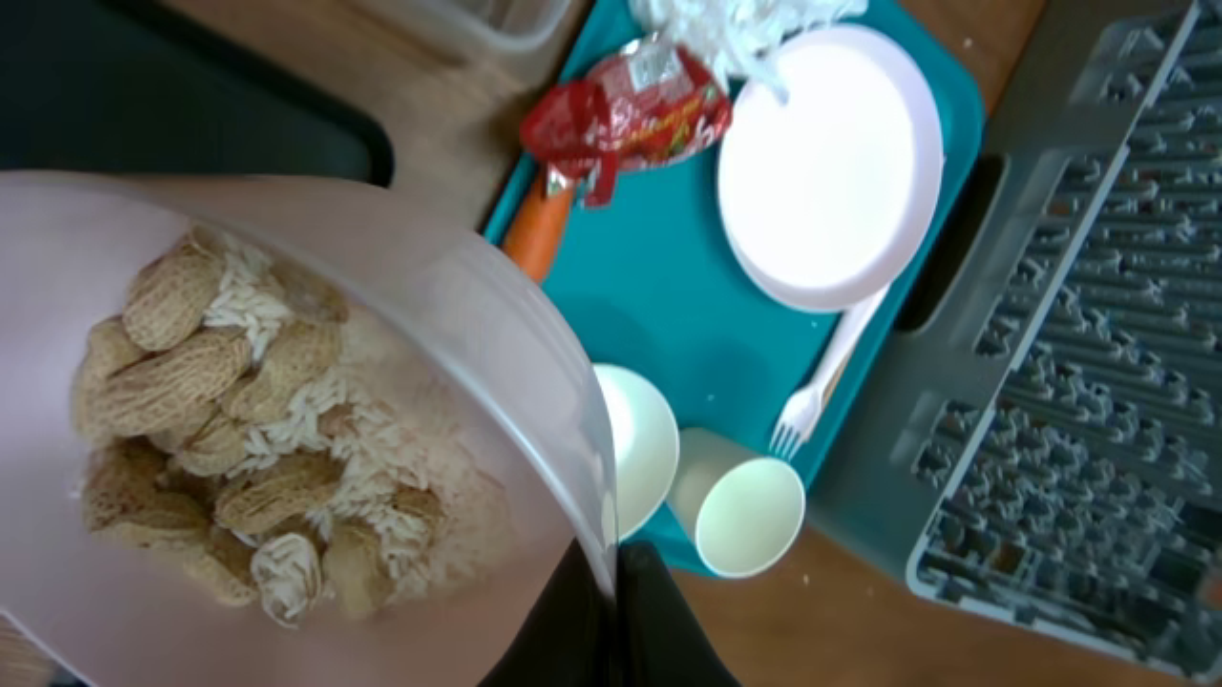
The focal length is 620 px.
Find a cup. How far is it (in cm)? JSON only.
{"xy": [736, 499], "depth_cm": 41.7}
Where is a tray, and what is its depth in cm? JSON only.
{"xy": [659, 302], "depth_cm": 41.1}
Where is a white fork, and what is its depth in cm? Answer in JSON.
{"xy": [804, 407], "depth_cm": 46.4}
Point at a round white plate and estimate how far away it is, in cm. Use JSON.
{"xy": [829, 165], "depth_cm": 43.2}
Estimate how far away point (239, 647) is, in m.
0.12
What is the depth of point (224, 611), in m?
0.12
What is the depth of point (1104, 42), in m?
0.43
